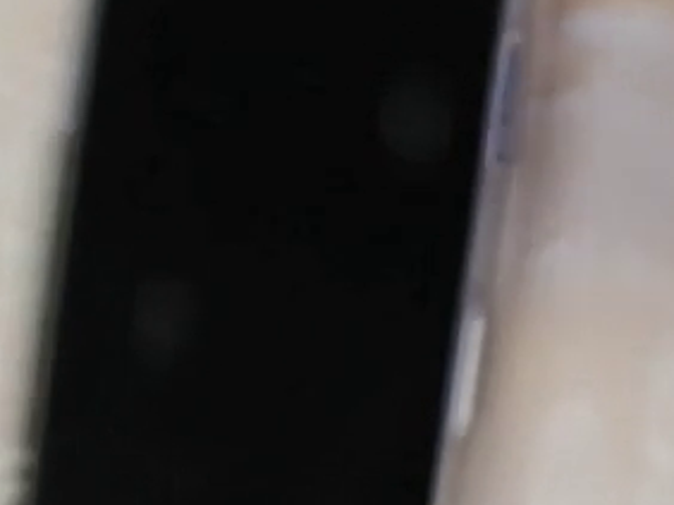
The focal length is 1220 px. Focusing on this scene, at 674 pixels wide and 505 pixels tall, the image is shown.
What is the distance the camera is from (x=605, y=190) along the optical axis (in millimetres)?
185

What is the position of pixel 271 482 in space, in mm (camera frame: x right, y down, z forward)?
(-10, 36, 191)

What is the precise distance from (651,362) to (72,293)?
9.5 centimetres

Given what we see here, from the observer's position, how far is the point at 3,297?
212 millimetres

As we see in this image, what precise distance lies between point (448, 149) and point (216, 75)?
4.0 cm

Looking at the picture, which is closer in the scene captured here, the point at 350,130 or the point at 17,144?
the point at 350,130

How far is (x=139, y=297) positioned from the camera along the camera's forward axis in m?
0.197

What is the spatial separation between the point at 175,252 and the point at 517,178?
0.183ft

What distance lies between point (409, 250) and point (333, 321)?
0.054ft

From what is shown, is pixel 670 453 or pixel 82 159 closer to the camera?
pixel 670 453

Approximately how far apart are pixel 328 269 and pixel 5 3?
79 mm

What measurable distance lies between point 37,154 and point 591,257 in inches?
3.81

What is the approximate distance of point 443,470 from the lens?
186 mm

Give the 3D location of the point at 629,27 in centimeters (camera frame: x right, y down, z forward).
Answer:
(4.5, -3.5, 18.4)

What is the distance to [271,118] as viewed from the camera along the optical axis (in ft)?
0.630

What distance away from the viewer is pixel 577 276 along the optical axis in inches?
7.32

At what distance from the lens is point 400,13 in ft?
0.613

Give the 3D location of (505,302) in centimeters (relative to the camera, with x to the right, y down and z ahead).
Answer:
(2.6, 0.8, 18.9)

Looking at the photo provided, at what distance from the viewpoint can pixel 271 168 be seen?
0.192 meters

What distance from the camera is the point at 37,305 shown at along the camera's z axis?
209 mm

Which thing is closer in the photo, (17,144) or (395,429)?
(395,429)
